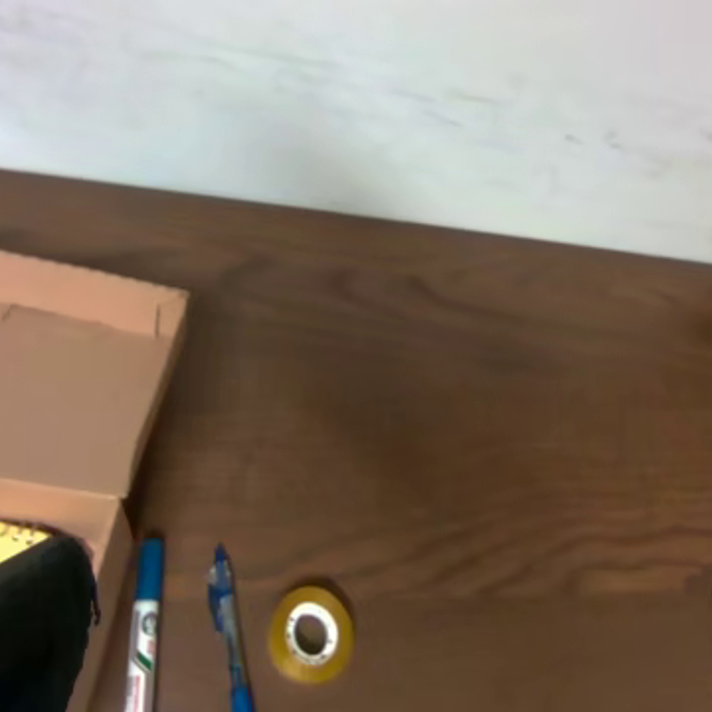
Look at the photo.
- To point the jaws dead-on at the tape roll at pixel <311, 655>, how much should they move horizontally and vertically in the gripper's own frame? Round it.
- Left by 2 in, down by 11 in
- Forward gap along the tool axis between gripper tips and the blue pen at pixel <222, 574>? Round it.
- Approx. 10 in
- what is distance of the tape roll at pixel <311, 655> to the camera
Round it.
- Approx. 16 in
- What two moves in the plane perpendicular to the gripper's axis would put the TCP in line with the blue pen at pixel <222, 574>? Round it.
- Left by 5 in, down by 10 in
